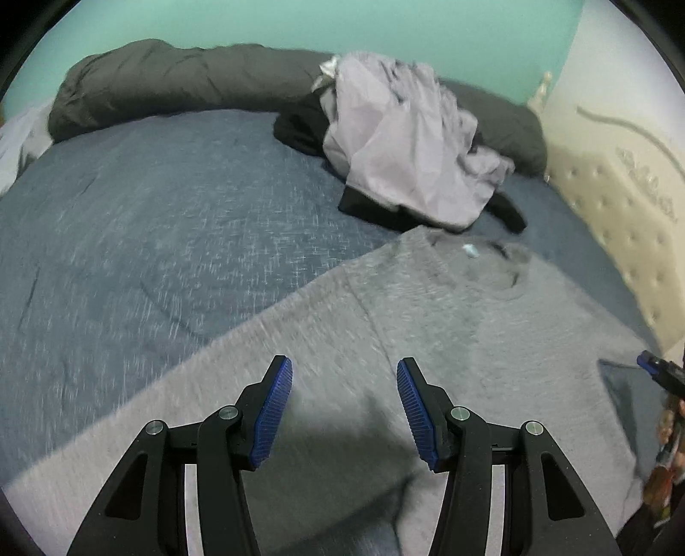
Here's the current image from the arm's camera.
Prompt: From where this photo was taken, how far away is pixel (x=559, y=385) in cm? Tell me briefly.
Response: The camera is 24.4 cm from pixel (x=559, y=385).

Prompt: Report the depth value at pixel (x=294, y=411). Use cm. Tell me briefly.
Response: Close to 17.3 cm.

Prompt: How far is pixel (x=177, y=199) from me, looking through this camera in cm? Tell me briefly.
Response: Close to 27.9 cm.

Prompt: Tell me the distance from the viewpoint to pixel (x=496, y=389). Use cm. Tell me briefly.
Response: I'd estimate 22.1 cm.

